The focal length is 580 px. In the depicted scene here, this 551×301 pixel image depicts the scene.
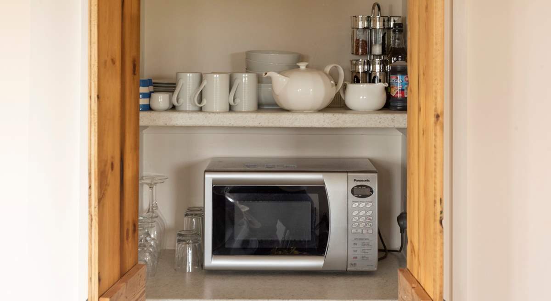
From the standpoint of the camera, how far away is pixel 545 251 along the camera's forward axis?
856 mm

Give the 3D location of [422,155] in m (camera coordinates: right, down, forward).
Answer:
(0.29, 0.01, 1.17)

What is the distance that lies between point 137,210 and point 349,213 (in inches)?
25.2

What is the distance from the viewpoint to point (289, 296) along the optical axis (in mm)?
1629

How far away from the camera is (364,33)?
193 centimetres

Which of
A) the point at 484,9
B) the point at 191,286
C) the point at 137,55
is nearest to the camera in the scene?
the point at 484,9

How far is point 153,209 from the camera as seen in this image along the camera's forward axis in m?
1.85

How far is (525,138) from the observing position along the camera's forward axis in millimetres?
927

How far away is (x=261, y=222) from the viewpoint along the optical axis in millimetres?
1744

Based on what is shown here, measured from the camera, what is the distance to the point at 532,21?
2.94 ft

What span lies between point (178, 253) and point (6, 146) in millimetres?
830

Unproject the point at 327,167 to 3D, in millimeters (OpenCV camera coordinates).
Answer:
(161, 51, 1795)

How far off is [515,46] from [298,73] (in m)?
0.80

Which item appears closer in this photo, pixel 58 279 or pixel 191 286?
pixel 58 279

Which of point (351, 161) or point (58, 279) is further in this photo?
point (351, 161)

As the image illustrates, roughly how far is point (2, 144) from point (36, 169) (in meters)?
0.09

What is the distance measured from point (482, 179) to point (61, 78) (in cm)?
83

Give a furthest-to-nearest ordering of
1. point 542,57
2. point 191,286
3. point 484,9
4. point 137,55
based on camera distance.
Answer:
point 191,286, point 137,55, point 484,9, point 542,57

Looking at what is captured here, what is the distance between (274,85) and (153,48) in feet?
1.70

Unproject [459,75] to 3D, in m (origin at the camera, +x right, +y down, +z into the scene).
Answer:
(0.38, -0.16, 1.20)

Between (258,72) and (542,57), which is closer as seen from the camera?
(542,57)

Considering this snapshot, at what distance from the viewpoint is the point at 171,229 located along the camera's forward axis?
2043 mm

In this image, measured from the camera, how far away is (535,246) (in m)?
0.89
